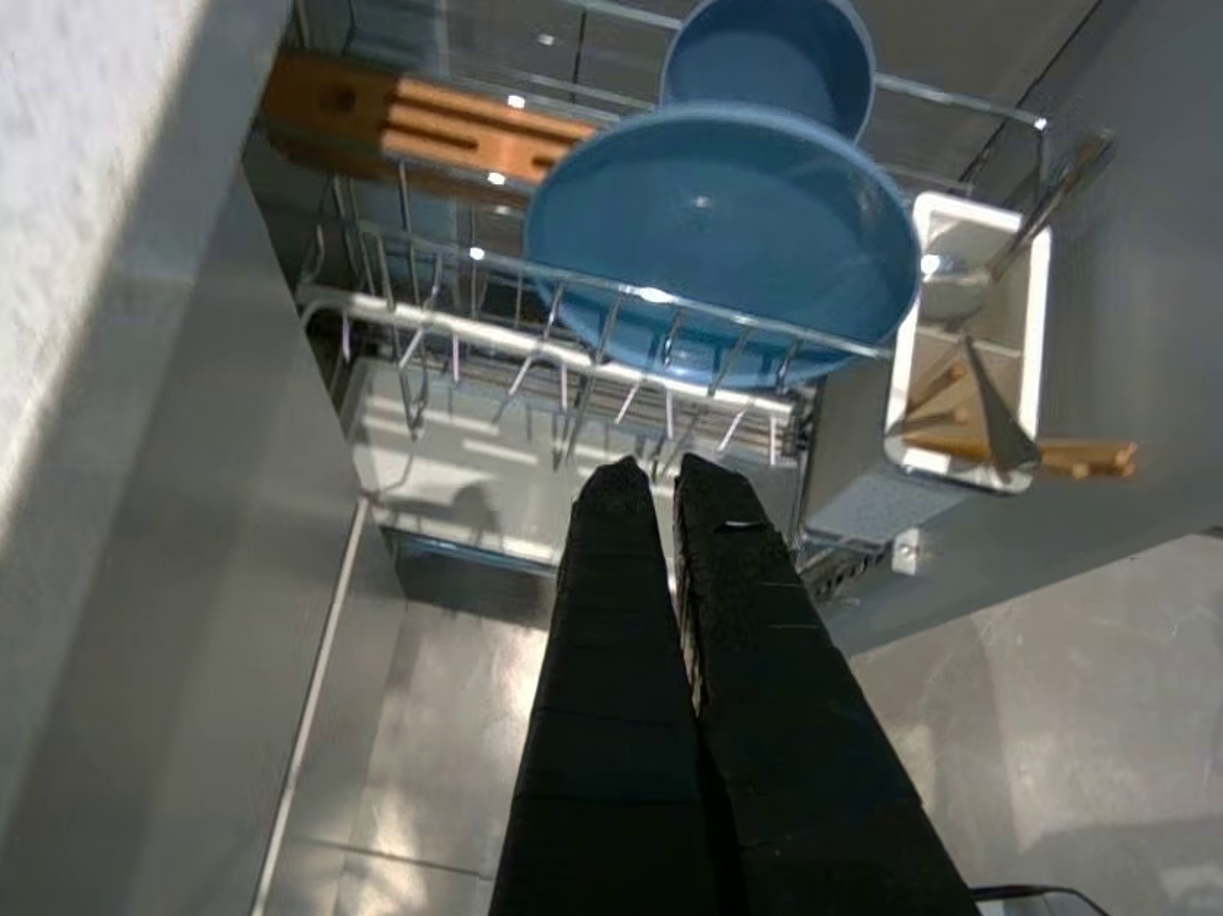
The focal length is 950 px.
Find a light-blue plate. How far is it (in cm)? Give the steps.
Pixel: (718, 205)
Endpoints: (564, 269), (899, 198)
Apparent size = √((899 − 564)² + (269 − 198)²) = 342 px
True size ≈ 16.3 cm
Distance = focal length × true size ÷ apparent size = 950 × 16.3 ÷ 342 = 45.3 cm
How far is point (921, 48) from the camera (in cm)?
61.5
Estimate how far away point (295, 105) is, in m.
0.47
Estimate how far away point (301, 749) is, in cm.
50.5
